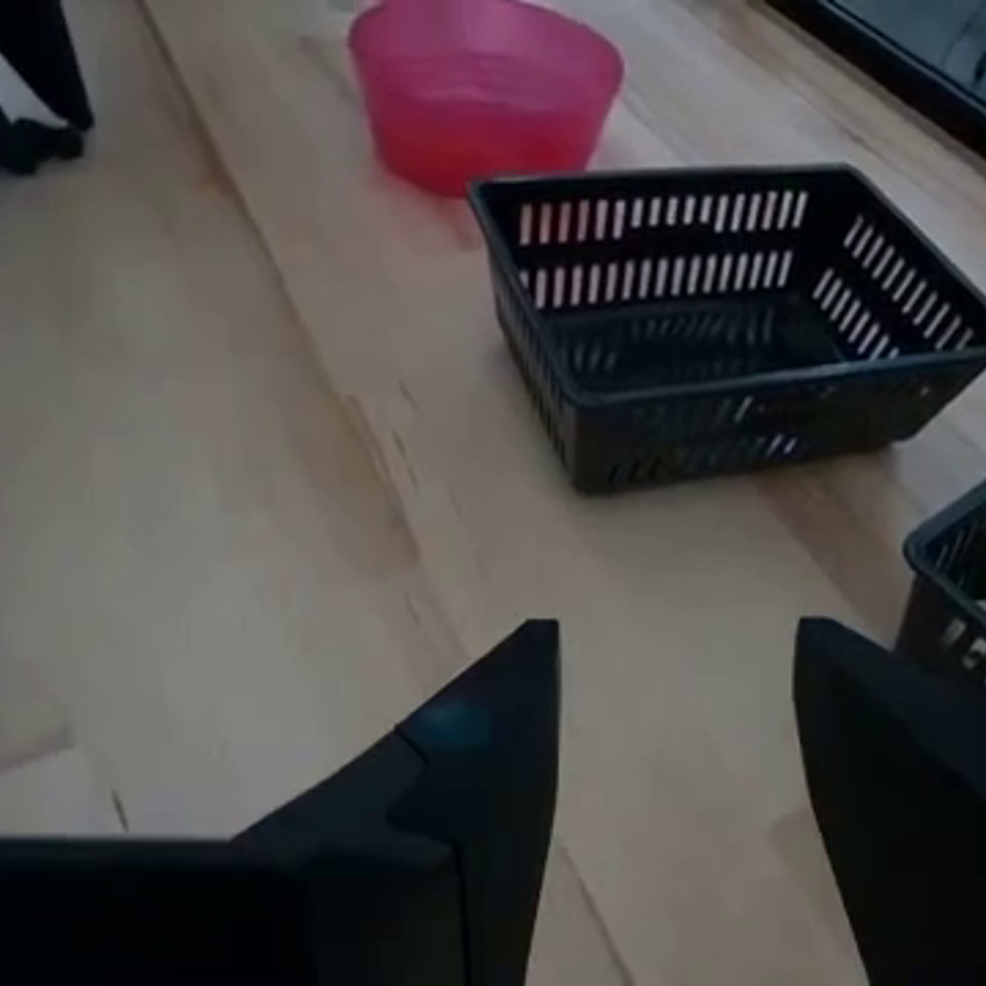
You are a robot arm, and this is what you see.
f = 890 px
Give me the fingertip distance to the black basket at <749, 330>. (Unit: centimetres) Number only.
25.4

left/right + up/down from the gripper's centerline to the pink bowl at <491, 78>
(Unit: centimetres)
5.9 to the left, 9.4 up

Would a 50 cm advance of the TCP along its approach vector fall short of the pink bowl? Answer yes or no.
no

